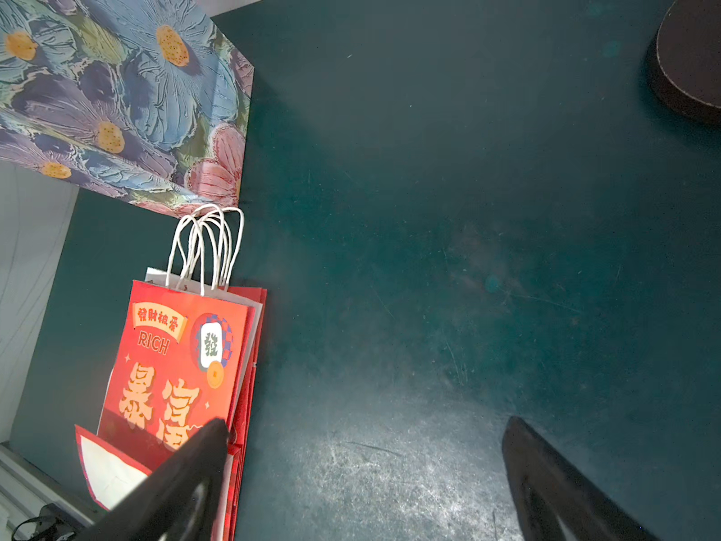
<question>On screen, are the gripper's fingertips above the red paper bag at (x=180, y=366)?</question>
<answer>No.</answer>
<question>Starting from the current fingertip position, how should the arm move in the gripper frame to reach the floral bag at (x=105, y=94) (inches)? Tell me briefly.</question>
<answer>Roughly 9.3 in left, 3.7 in up and 9.7 in forward.</answer>
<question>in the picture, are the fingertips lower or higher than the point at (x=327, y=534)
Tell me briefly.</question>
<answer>The fingertips are higher in the picture.</answer>
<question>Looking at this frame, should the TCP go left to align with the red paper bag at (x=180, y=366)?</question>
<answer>Yes</answer>
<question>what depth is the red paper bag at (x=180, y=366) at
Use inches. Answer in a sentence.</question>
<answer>Its depth is about 13.7 in.</answer>
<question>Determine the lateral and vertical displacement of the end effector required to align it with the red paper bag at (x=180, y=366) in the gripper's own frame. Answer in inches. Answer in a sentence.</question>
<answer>The sideways and vertical offset from the gripper's axis to the red paper bag at (x=180, y=366) is 8.3 in left and 6.5 in down.</answer>
